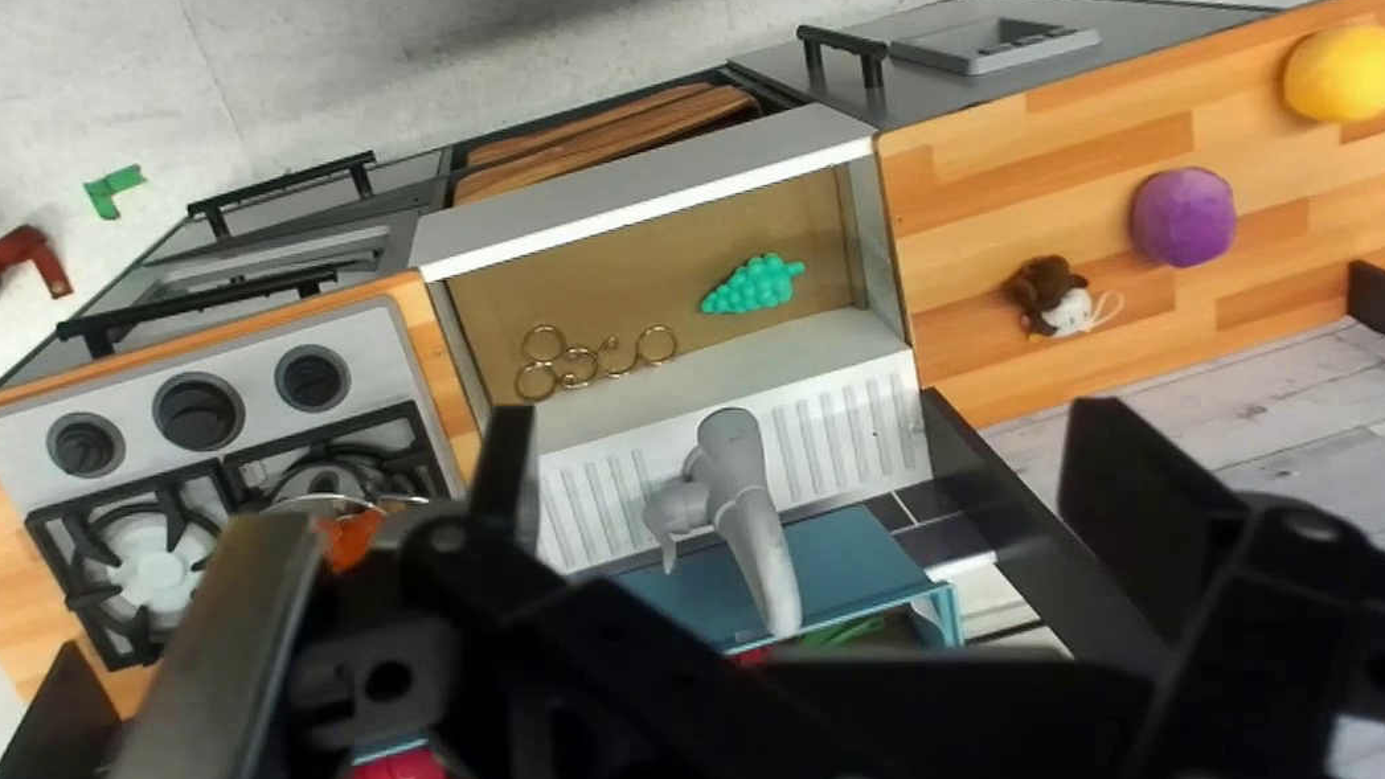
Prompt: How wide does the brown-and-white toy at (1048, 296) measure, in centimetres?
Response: 5.1 centimetres or so.

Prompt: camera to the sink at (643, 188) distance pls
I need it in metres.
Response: About 0.746 metres from the camera.

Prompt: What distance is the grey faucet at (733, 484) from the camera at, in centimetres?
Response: 60.7 centimetres.

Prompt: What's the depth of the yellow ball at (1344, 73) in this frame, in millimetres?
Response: The yellow ball at (1344, 73) sits about 660 millimetres away.

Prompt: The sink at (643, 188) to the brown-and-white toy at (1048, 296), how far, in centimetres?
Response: 30.1 centimetres

